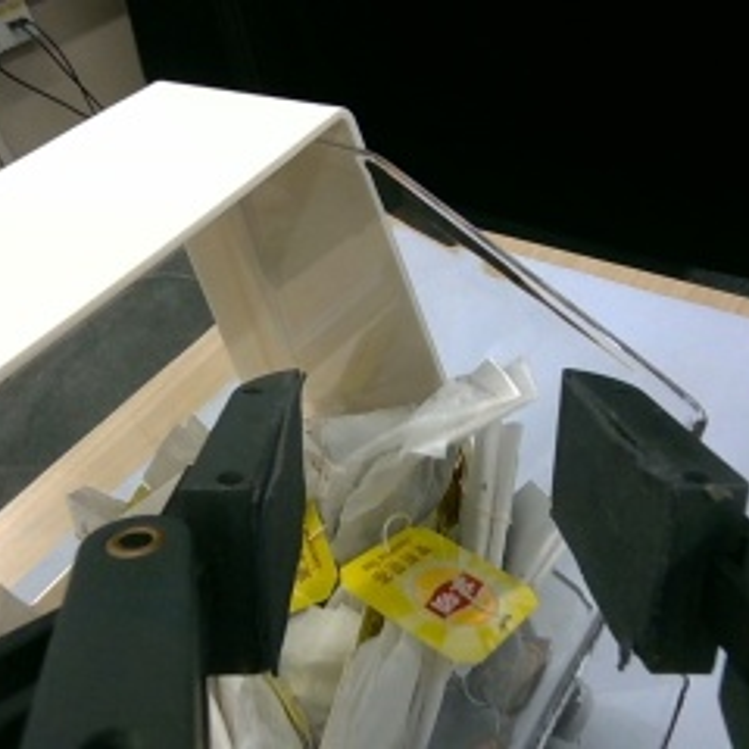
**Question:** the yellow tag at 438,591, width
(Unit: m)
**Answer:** About 0.031 meters

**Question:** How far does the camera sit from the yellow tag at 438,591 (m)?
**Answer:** About 0.123 meters

